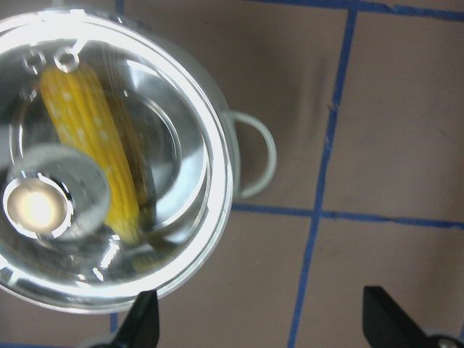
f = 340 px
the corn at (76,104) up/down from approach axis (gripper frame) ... up by 102 millimeters
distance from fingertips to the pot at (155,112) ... 233 millimeters
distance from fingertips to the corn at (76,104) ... 229 millimeters
